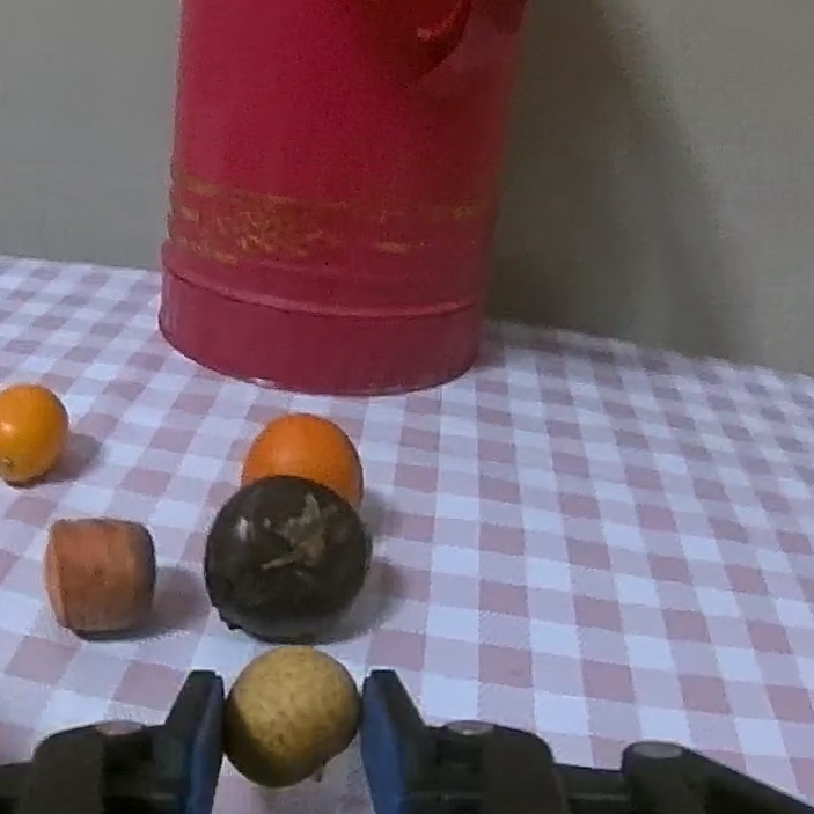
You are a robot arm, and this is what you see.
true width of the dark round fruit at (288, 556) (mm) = 41
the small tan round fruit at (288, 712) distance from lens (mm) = 134
